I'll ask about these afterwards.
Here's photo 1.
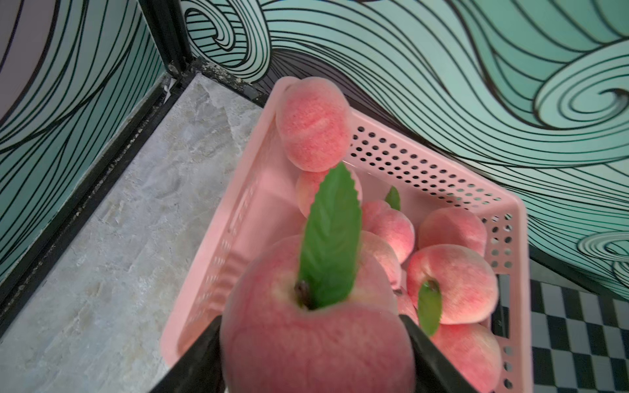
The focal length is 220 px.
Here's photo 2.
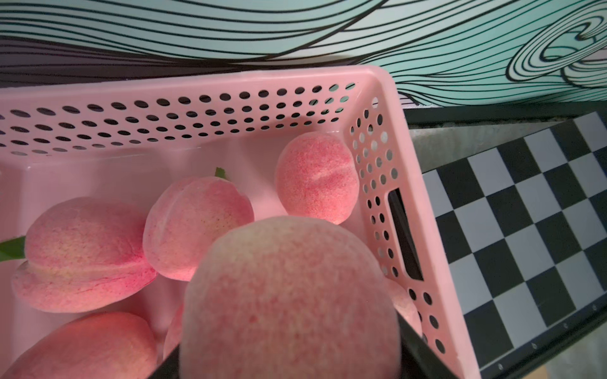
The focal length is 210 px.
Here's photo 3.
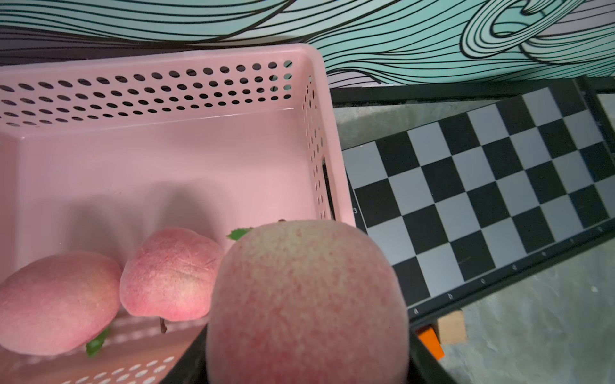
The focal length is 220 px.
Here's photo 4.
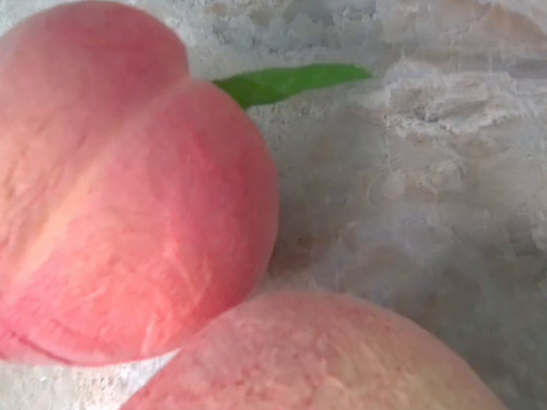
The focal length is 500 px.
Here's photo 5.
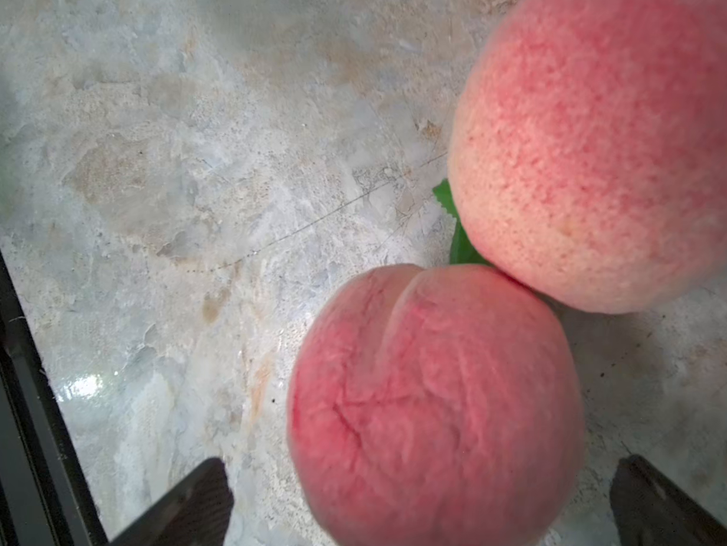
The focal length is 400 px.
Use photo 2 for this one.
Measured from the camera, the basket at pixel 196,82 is 6 inches away.
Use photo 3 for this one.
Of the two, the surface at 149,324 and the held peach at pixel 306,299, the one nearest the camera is the held peach at pixel 306,299.
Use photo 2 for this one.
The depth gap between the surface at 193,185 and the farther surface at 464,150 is 4 inches.
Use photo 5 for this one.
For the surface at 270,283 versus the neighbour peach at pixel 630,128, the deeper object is the surface at 270,283.
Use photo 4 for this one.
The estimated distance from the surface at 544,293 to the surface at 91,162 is 4 inches.
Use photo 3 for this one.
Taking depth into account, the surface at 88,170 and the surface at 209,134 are 5 inches apart.
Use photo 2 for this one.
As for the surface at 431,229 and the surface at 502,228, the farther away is the surface at 502,228.
